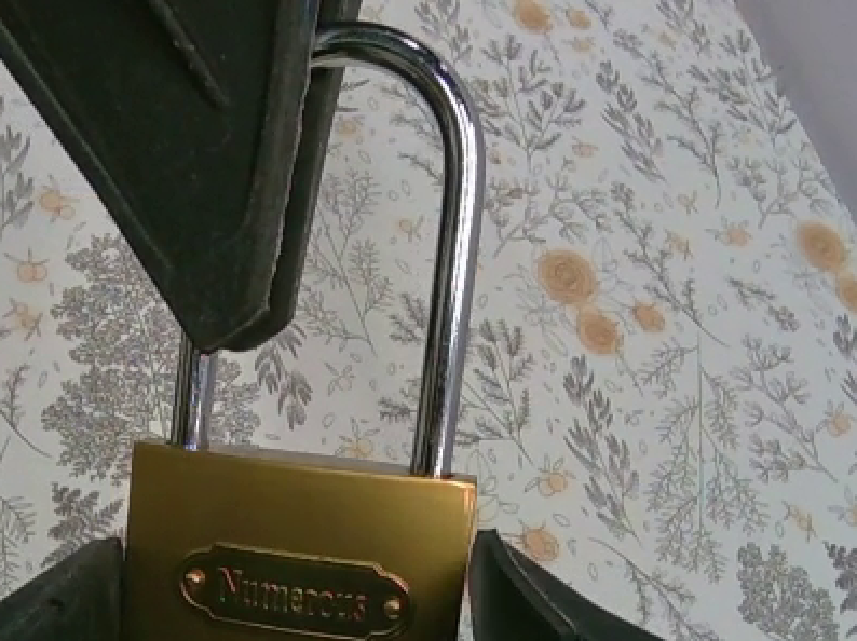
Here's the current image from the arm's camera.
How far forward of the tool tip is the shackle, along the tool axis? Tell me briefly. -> 5.2 centimeters along the approach axis.
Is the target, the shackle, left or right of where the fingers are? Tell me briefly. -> Easy: right.
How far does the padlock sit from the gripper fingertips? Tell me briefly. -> approx 1.6 centimeters
